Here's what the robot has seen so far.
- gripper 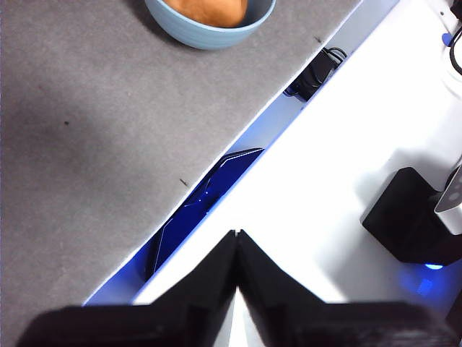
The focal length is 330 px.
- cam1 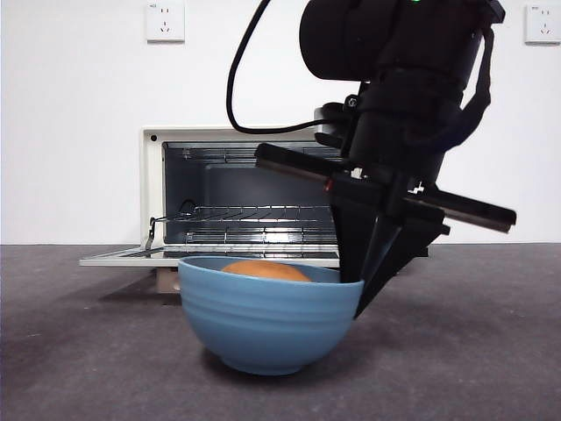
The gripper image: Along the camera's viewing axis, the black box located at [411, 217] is thirty-three centimetres out.
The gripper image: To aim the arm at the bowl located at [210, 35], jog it two centimetres left and eight centimetres up.
